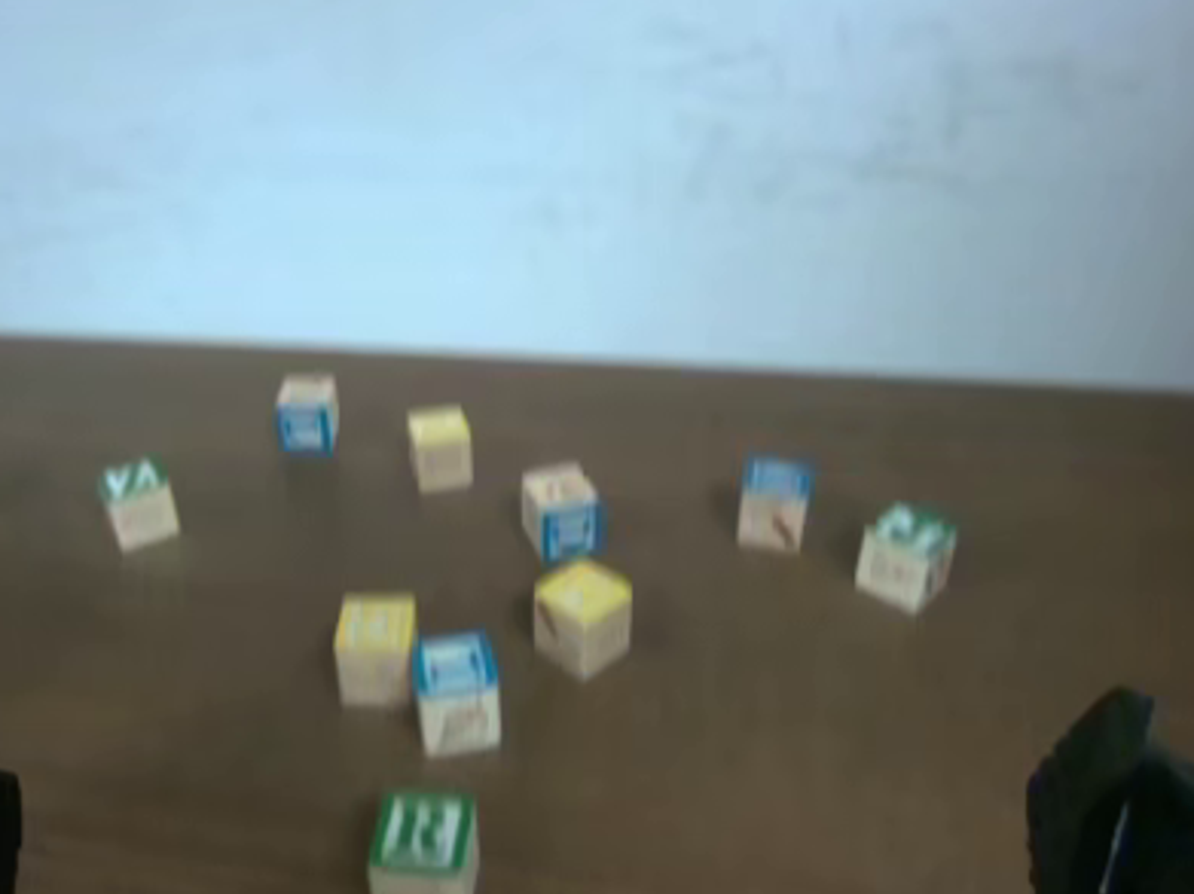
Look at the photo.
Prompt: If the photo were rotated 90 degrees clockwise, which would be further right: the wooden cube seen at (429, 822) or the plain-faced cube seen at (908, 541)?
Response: The plain-faced cube.

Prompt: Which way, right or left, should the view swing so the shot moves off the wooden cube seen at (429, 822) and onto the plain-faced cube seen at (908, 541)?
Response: Right.

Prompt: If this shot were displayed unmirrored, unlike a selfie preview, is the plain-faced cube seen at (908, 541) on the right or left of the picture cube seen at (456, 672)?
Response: Right.

